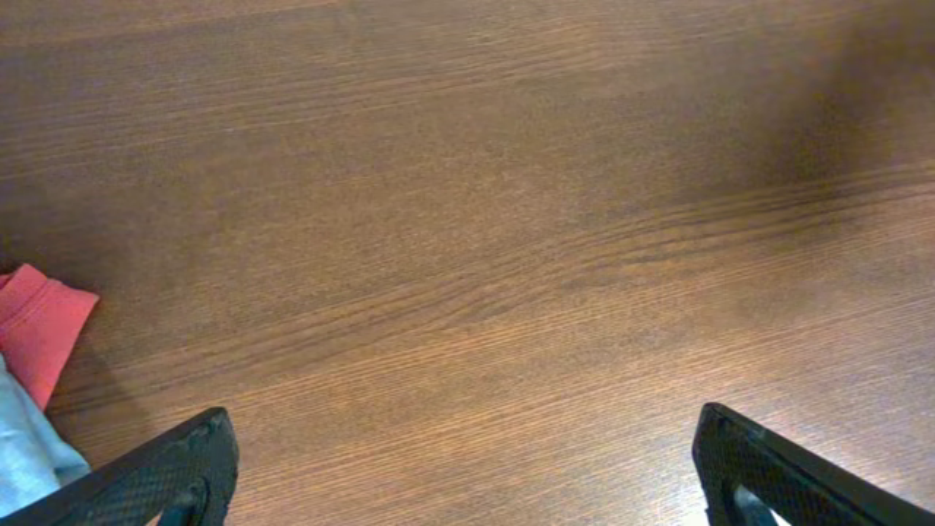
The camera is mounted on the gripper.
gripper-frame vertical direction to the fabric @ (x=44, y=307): down
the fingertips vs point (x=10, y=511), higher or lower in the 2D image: higher
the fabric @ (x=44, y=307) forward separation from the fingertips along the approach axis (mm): 162
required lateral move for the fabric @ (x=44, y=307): left
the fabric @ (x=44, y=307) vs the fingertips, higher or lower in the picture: higher
